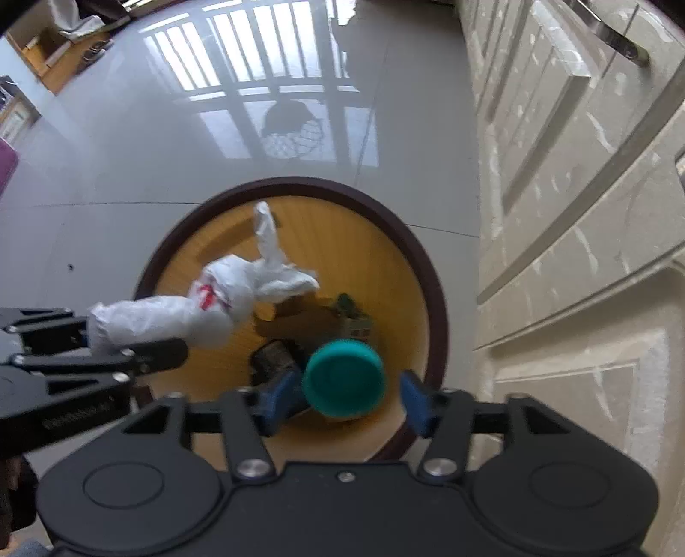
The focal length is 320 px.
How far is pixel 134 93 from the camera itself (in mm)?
738

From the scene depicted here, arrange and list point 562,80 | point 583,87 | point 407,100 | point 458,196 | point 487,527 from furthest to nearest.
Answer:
point 407,100 > point 458,196 > point 562,80 > point 583,87 > point 487,527

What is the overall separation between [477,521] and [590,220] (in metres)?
0.180

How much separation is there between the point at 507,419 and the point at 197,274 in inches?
10.86

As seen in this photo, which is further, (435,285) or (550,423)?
(435,285)

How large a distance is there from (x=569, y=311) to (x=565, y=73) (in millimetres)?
179

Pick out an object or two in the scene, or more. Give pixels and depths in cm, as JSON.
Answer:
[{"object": "teal round lid", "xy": [344, 377], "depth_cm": 13.7}]

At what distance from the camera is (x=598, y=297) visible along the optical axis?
0.133 meters

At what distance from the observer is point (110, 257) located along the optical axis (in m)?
0.539

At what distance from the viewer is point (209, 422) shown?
0.083m

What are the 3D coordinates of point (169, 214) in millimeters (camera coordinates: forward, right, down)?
(553, -363, -166)

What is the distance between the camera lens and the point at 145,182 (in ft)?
1.933

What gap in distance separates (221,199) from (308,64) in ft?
2.215

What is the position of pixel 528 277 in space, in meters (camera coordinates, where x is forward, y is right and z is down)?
(0.234, 0.147, -0.016)

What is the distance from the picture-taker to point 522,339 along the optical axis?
0.758ft

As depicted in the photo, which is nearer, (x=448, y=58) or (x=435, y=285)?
(x=435, y=285)

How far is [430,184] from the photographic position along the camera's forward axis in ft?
1.712

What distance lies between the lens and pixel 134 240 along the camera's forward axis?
1.786 feet
